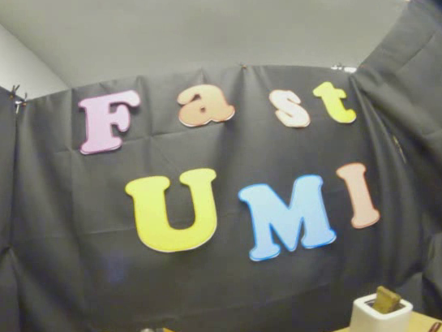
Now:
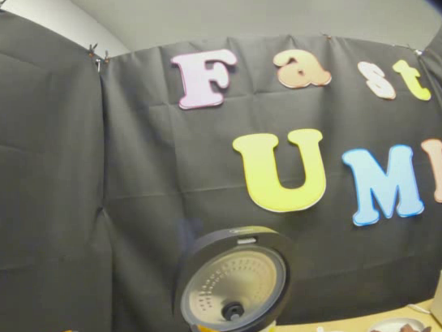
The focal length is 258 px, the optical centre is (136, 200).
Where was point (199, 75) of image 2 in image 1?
[102, 119]
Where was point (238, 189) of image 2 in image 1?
[129, 231]
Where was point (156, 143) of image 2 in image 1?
[57, 186]
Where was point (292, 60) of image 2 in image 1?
[196, 97]
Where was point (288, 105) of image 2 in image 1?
[185, 145]
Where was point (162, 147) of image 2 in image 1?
[61, 190]
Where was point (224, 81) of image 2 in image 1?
[124, 124]
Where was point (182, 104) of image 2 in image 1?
[82, 149]
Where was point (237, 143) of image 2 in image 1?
[129, 187]
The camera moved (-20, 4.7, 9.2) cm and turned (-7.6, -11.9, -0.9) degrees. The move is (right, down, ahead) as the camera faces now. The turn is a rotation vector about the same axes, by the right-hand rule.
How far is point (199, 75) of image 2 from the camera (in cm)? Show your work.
Same point in image 1: (102, 119)
Lens distortion: too large to triangulate
Estimated depth ≈ 103.4 cm
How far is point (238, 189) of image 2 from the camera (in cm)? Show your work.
Same point in image 1: (129, 231)
Lens distortion: too large to triangulate
Estimated depth ≈ 88.9 cm
